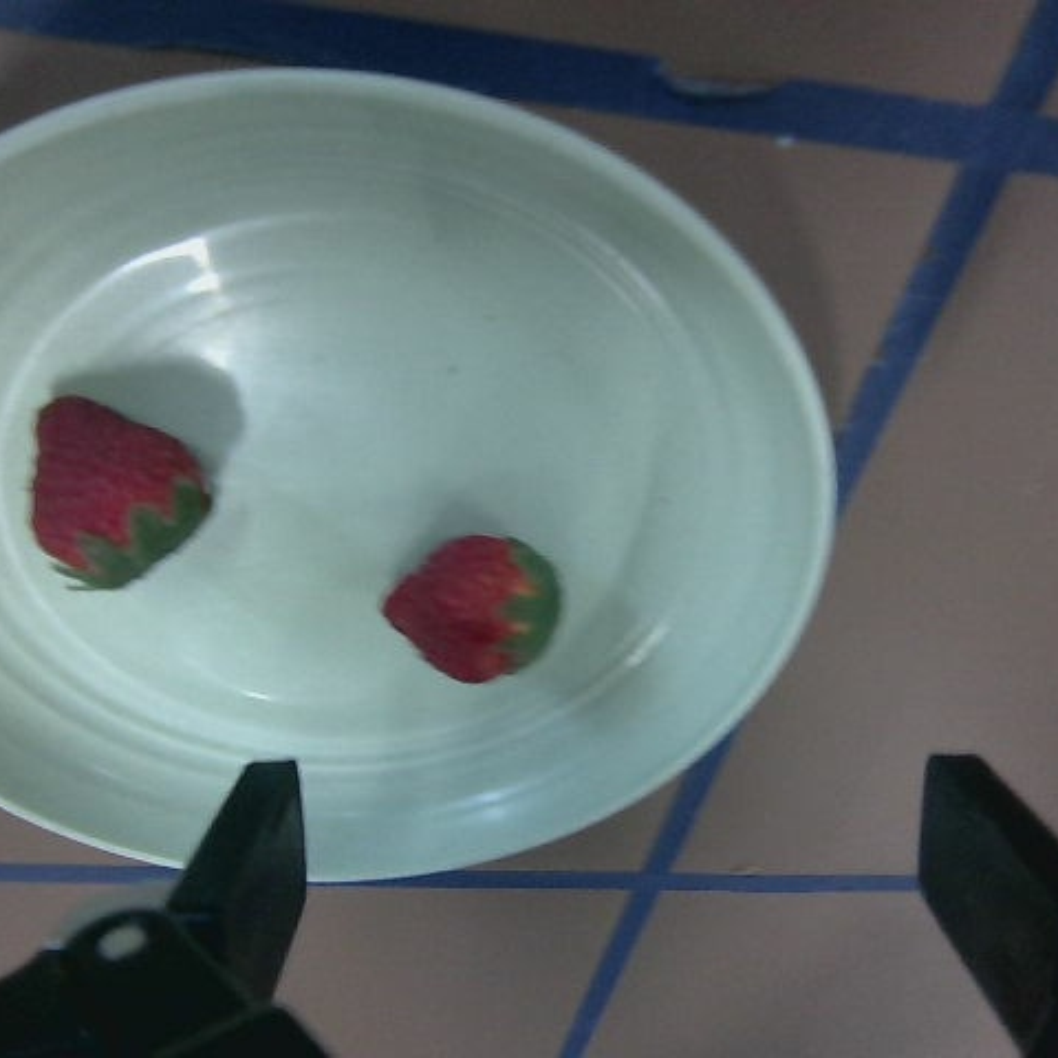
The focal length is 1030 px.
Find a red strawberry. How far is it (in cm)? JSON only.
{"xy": [117, 486], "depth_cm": 17.9}
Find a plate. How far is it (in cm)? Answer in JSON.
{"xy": [422, 320], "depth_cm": 18.7}
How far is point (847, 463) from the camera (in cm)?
22.4
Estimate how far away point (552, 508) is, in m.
0.218
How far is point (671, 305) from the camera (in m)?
0.181
